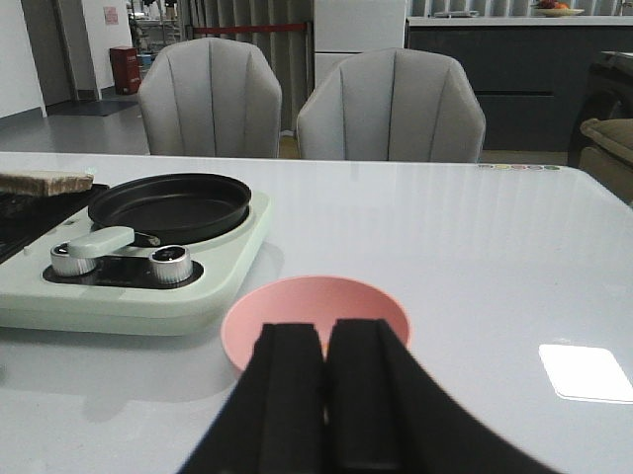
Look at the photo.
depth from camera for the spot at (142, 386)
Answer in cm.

approximately 36.9 cm

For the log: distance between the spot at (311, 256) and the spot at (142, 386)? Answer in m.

approximately 0.241 m

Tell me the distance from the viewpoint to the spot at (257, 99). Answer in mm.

approximately 1718 mm

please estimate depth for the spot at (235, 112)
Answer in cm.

approximately 178.0 cm

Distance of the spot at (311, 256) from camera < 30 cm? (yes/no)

no

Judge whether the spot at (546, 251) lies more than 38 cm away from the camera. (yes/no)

yes

